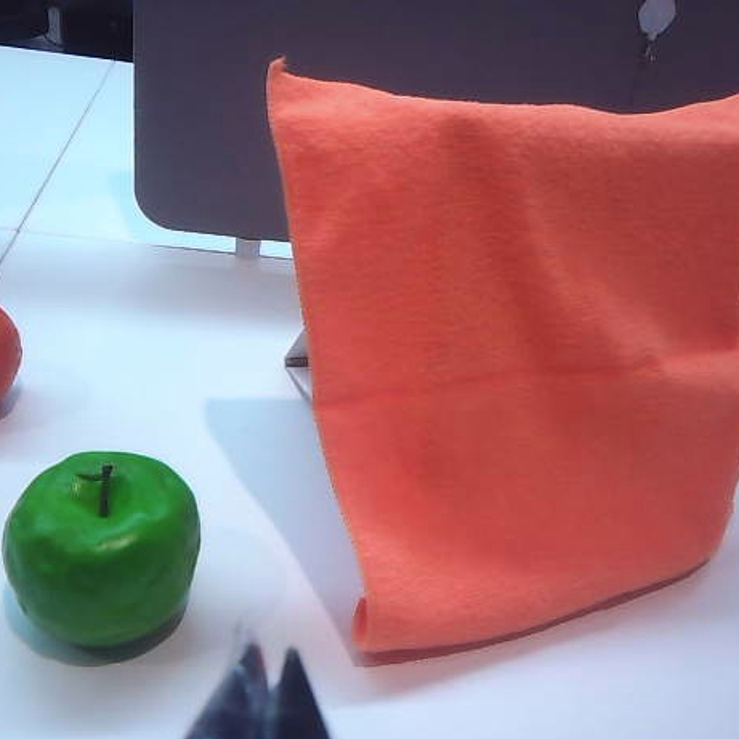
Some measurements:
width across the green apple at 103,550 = 78 mm
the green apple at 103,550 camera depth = 285 mm
